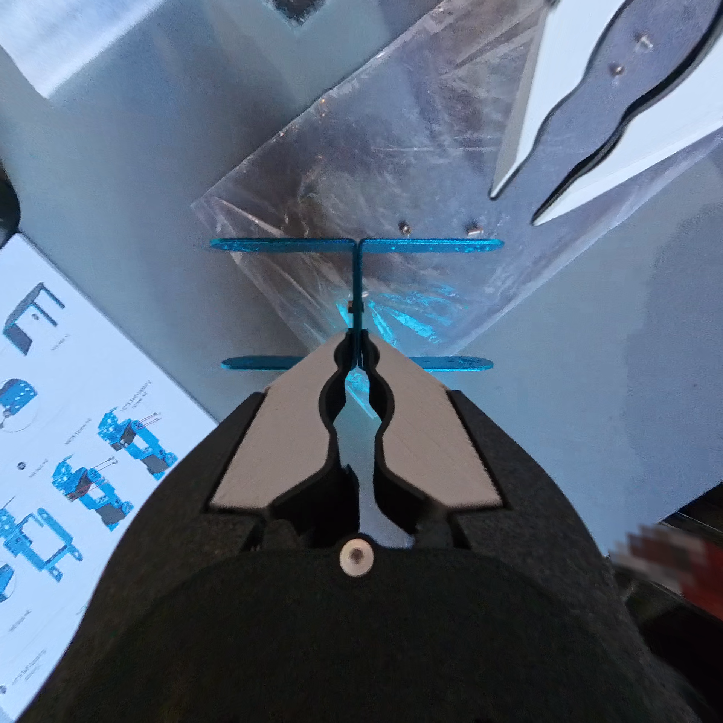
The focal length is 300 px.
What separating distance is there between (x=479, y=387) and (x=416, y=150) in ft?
0.49

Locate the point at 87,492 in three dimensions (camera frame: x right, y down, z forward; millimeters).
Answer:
(-167, 80, 185)

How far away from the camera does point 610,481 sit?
174mm

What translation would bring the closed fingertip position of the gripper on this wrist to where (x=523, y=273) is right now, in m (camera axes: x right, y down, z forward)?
(0.096, -0.038, 0.028)

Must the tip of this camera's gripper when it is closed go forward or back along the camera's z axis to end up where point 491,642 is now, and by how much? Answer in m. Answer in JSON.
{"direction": "back", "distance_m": 0.110}

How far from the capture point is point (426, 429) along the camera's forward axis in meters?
0.08

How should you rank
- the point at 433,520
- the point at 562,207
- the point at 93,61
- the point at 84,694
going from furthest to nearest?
the point at 93,61 → the point at 562,207 → the point at 433,520 → the point at 84,694

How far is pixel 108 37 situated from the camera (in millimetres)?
196

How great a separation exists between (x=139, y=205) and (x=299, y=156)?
107mm

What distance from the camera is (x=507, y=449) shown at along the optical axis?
0.251 ft

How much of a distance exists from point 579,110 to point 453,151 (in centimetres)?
7.8

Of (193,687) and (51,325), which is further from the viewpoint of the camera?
(51,325)

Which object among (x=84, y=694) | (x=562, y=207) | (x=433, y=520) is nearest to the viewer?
(x=84, y=694)

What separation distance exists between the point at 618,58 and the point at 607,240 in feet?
0.36

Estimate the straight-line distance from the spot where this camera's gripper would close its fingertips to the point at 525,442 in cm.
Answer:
11.6

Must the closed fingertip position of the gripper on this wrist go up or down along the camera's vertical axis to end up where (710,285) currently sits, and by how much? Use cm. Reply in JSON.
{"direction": "up", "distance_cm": 2.9}

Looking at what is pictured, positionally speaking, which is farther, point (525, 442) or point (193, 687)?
point (525, 442)

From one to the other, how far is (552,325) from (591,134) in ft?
0.38

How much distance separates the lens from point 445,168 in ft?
0.60

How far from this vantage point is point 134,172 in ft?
0.64

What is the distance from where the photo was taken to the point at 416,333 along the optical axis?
0.598ft

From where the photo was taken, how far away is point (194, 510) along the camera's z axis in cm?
6.2

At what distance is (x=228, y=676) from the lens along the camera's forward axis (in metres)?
0.04

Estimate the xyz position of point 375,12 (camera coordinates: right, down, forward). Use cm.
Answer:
(0.9, -21.8, 19.0)

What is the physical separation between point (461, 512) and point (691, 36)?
305 millimetres

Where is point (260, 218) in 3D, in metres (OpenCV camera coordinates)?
(-0.063, -0.089, 0.189)

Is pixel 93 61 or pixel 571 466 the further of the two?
pixel 93 61
